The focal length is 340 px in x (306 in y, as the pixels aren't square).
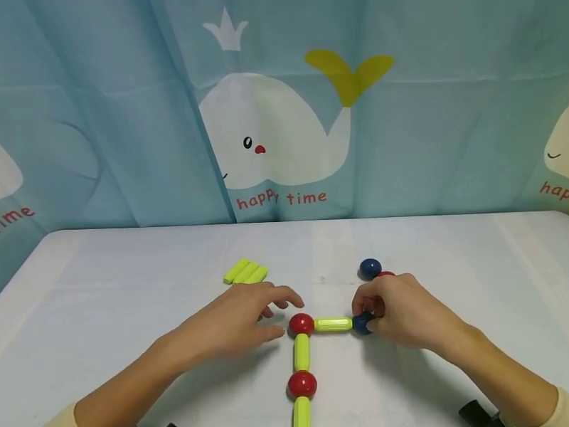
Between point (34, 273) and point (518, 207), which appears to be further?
point (518, 207)

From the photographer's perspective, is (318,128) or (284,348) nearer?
(284,348)

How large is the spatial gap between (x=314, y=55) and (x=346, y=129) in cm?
12.7

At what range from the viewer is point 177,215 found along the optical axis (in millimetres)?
654

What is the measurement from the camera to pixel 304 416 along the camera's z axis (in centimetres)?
35.1

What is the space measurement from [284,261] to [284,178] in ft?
0.553

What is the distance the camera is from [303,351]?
41.9 cm

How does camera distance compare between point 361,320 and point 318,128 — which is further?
point 318,128

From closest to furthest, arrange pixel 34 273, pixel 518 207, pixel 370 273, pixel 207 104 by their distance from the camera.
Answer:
1. pixel 207 104
2. pixel 370 273
3. pixel 34 273
4. pixel 518 207

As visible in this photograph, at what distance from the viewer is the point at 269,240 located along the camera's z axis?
616mm

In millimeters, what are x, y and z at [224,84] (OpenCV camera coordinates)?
(-79, -190, 467)

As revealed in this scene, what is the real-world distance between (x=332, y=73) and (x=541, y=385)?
0.461m

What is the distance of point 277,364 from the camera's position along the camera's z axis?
42.9cm

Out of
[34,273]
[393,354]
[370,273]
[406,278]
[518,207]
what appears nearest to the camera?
[406,278]

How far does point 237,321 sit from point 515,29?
0.496m

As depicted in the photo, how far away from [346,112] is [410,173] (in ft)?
0.567

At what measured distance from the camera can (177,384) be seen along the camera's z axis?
1.354 ft

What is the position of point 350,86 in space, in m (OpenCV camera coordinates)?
(0.094, -0.199, 0.481)

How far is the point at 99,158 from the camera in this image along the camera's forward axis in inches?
22.42

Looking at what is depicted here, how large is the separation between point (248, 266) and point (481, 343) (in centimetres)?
35.7

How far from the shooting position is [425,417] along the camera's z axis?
362mm

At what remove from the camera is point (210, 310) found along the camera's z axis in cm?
35.5

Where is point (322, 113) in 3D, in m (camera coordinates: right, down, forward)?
(0.059, -0.167, 0.513)
